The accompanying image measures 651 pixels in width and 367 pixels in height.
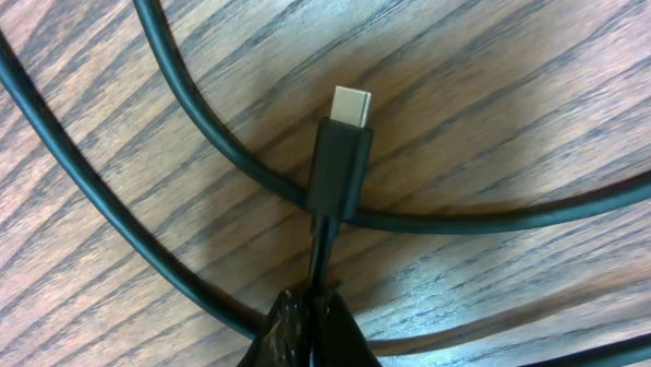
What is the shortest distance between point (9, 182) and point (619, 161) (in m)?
0.155

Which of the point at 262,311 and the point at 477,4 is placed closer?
the point at 477,4

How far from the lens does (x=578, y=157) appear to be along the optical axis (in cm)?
8.0

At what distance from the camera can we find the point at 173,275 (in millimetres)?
99

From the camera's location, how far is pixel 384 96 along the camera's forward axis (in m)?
0.080

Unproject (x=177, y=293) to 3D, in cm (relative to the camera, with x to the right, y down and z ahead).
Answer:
(-4.3, 3.2, 10.2)

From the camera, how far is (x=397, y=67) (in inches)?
3.06

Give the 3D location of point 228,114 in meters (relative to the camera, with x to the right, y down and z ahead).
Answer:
(-0.023, -0.017, 0.085)

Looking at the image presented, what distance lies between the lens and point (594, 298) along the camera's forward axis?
0.089 m

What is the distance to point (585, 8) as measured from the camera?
0.233 ft

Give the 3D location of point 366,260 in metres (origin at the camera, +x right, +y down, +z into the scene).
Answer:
(0.011, 0.020, 0.092)

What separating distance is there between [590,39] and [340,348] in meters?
0.079

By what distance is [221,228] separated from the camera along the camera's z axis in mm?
94

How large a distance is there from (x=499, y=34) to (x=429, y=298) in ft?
0.215

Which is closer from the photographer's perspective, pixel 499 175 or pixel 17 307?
pixel 499 175

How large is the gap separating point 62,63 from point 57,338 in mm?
86

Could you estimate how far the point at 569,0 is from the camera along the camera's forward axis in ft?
0.233

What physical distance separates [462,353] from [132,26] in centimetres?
11.9

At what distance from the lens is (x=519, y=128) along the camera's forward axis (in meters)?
0.079

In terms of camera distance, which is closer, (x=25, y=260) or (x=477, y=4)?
(x=477, y=4)

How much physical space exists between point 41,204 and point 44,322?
0.041 metres
